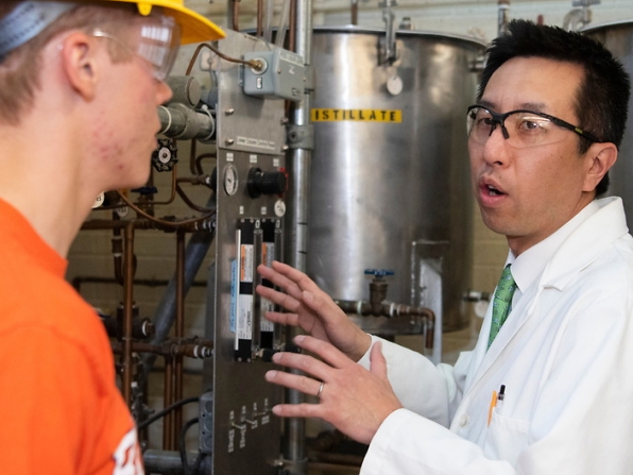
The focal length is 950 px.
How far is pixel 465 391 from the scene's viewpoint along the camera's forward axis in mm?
1498

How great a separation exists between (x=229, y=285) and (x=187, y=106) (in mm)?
418

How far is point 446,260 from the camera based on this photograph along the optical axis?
8.98 ft

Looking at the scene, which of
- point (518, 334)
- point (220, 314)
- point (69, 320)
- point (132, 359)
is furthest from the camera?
point (132, 359)

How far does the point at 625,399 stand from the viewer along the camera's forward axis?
1174 millimetres

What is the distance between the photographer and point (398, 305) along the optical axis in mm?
2552

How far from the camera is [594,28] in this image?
253 centimetres

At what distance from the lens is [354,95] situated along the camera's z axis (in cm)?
258

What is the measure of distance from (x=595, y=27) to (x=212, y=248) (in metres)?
1.42

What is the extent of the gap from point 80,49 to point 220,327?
1.28 m

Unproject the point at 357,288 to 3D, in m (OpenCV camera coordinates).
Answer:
(0.11, 0.14, 2.60)

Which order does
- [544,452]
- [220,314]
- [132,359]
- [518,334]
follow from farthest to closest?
1. [132,359]
2. [220,314]
3. [518,334]
4. [544,452]

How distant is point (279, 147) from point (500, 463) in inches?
48.5

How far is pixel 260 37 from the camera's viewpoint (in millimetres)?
2350

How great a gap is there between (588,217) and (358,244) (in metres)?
1.20

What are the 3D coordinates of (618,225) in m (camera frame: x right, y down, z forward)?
(0.46, -0.02, 1.43)

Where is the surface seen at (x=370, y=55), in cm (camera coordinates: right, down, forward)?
(15, -49, 258)

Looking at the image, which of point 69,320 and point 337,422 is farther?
point 337,422

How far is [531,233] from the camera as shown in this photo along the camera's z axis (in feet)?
4.95

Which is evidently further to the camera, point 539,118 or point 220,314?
point 220,314

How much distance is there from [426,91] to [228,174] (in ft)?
2.71

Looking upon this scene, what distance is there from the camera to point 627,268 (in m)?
1.30

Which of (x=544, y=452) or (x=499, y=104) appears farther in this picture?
(x=499, y=104)
